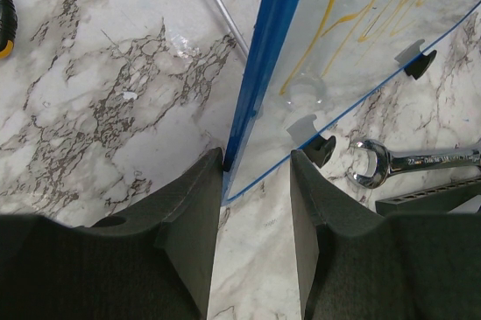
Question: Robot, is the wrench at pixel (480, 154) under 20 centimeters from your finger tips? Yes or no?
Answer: no

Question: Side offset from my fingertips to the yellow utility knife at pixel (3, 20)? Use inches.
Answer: With respect to the gripper tips, the lateral displacement of the yellow utility knife at pixel (3, 20) is 5.4 inches left.

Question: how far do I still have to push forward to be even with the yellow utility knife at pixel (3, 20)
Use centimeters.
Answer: Looking down the gripper's axis, the fingertips are behind the yellow utility knife at pixel (3, 20) by 7.3 centimeters.

